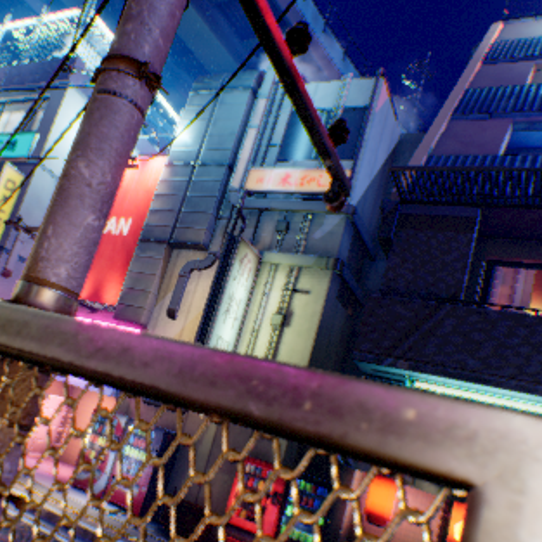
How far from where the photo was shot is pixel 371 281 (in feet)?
53.4

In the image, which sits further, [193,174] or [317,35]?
[317,35]

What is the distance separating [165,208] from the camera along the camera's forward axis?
52.7 feet

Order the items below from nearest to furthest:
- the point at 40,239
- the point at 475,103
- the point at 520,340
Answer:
the point at 40,239, the point at 520,340, the point at 475,103

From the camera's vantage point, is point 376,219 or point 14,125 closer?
point 376,219

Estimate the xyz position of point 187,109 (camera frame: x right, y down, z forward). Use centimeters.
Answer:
(-269, -494, 1731)

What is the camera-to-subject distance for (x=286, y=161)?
619 inches

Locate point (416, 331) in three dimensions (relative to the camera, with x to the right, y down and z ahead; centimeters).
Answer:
(232, 104, 968)

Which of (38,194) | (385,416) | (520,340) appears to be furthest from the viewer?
(38,194)

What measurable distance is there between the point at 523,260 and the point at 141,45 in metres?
10.3

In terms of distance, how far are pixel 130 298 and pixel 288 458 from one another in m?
6.13

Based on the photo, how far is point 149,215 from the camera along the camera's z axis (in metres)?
16.2

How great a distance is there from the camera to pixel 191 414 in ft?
44.9

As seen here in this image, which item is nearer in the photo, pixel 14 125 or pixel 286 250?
pixel 286 250

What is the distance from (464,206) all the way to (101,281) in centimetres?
1036

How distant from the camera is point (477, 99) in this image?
46.6ft

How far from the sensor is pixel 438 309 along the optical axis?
9.71m

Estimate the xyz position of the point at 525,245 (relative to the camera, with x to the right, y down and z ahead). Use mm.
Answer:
(4493, -419, 11035)

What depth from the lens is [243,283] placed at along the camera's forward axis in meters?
13.7

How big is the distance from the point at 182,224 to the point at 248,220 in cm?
193

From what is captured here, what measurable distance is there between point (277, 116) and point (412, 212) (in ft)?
22.6

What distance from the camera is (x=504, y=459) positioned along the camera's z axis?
46 centimetres

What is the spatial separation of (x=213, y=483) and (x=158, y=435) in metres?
1.74
